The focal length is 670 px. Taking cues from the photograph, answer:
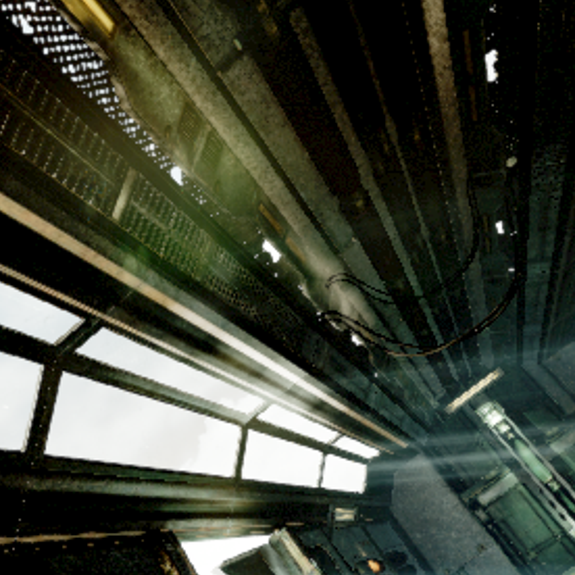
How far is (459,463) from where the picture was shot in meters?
16.9

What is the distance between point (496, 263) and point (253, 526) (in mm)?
5332

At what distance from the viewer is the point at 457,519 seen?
16.5 metres

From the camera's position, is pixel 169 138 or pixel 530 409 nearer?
pixel 169 138

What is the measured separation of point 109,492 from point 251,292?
2020 millimetres

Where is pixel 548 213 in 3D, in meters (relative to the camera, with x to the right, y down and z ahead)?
(3.18, -0.88, 8.67)

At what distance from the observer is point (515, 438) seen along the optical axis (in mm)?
16281

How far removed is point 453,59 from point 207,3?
7.99 feet

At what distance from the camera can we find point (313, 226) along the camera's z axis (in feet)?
21.3

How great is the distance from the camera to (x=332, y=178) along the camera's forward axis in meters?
5.84

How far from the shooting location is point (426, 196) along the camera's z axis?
7.60 meters

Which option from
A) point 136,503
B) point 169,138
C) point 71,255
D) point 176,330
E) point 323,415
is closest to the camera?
point 71,255

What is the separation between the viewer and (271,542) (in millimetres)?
8874

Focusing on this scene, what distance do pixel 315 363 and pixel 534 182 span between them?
3162 mm

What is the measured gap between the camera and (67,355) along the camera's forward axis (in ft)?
14.5

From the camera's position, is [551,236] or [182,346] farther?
[551,236]

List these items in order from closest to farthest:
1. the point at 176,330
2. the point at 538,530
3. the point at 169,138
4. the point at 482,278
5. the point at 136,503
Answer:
the point at 169,138 → the point at 176,330 → the point at 136,503 → the point at 482,278 → the point at 538,530

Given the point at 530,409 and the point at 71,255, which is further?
the point at 530,409

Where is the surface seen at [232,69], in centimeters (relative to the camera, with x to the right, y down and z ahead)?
(-40, -149, 472)

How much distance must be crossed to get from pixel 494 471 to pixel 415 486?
1931mm

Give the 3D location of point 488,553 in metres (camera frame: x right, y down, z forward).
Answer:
(4.77, 6.40, 16.08)

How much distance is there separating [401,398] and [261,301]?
26.5ft

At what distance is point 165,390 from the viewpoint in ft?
18.8
